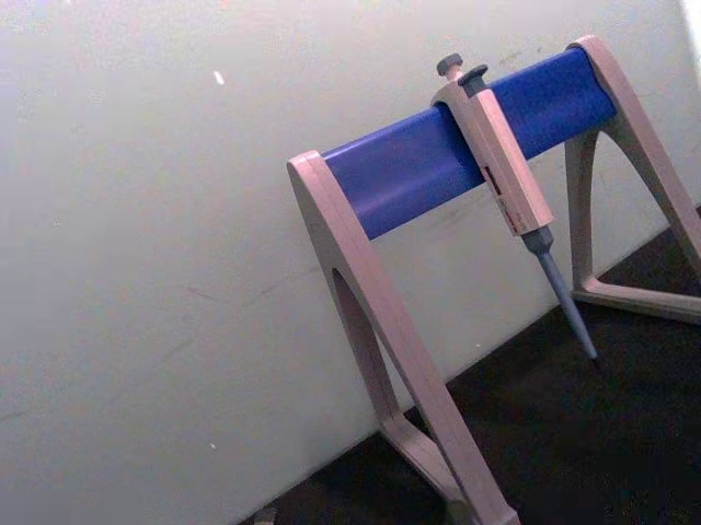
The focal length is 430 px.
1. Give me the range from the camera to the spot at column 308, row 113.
363 millimetres
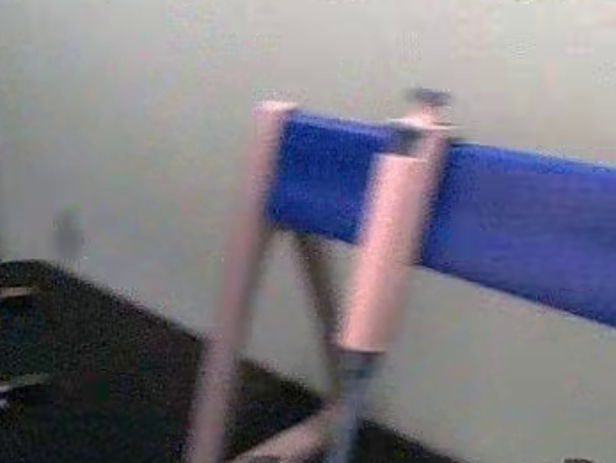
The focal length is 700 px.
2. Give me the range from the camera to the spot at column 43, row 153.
896 millimetres
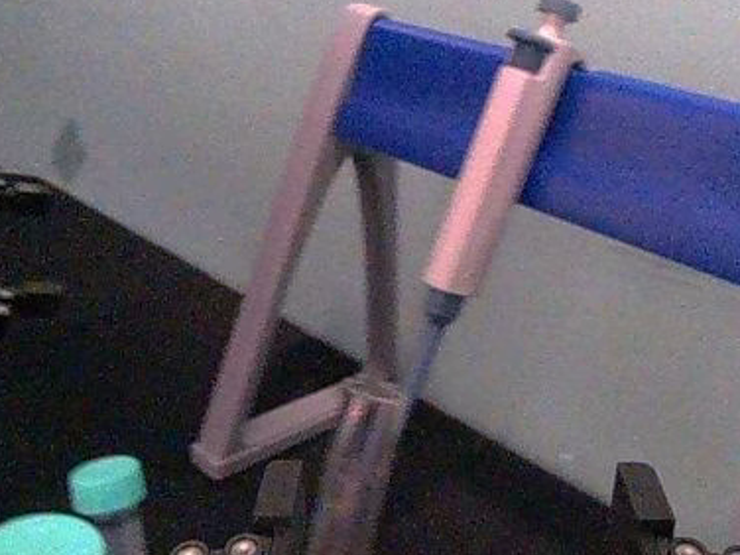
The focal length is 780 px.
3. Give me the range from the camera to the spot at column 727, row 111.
294 millimetres
